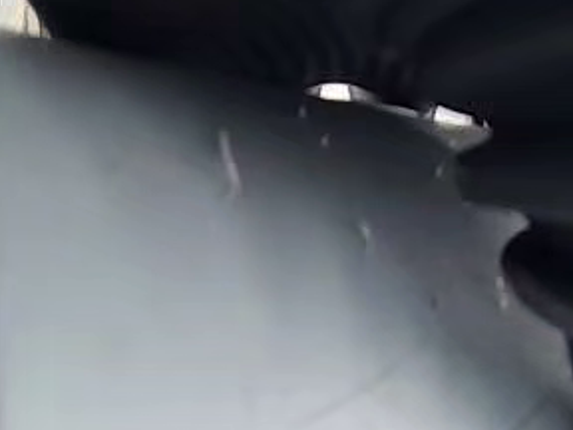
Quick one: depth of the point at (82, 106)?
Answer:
0.074 m.
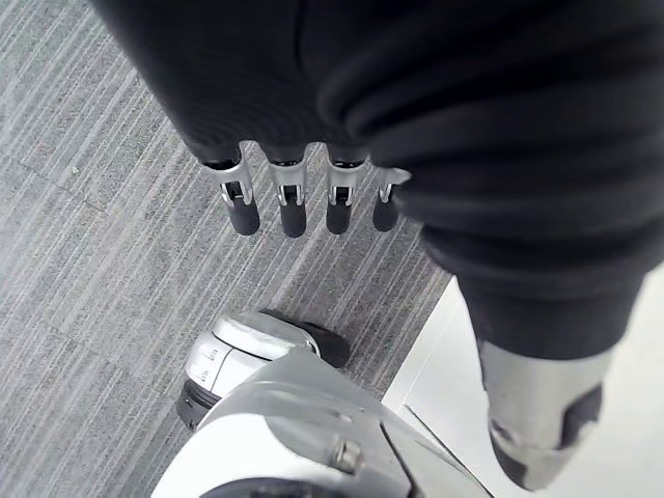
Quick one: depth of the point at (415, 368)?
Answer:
0.502 m.
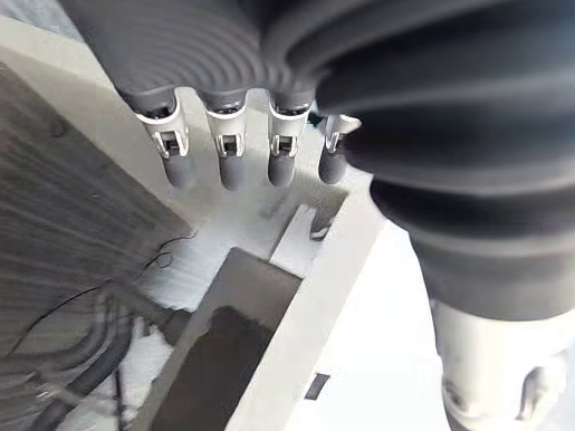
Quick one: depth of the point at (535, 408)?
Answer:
0.160 m.
